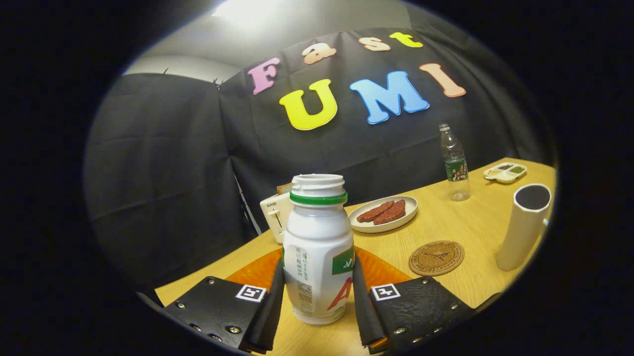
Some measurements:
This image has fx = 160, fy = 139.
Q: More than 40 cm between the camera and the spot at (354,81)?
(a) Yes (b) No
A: a
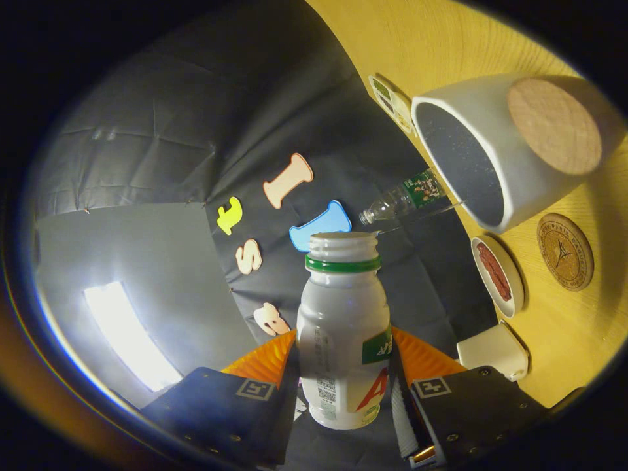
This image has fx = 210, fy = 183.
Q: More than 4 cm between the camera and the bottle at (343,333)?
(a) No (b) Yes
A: b
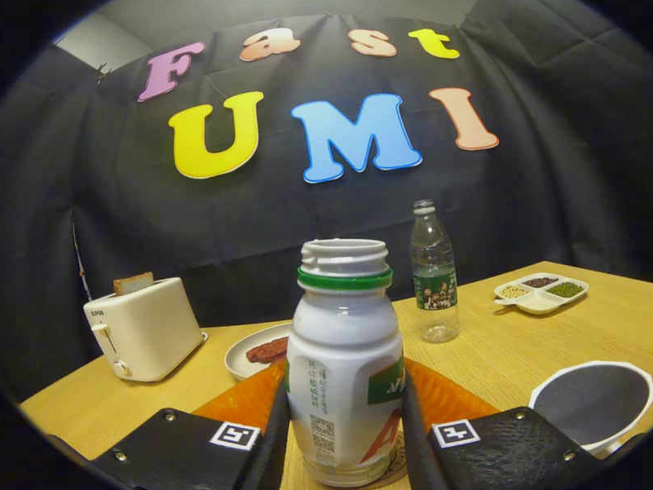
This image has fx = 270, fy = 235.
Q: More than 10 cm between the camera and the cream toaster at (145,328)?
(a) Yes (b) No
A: a
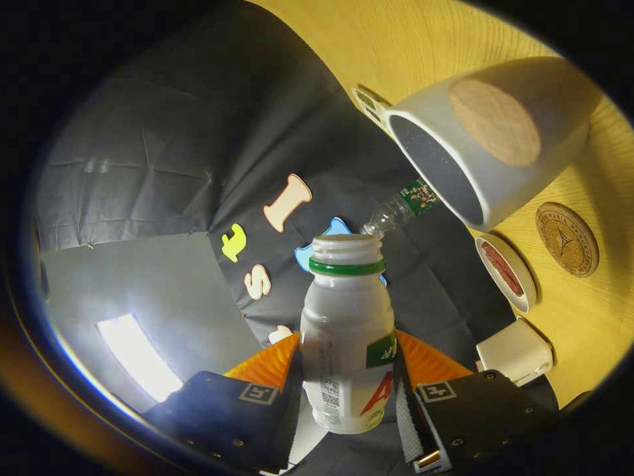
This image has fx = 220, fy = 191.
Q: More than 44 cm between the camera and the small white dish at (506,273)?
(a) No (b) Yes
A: a
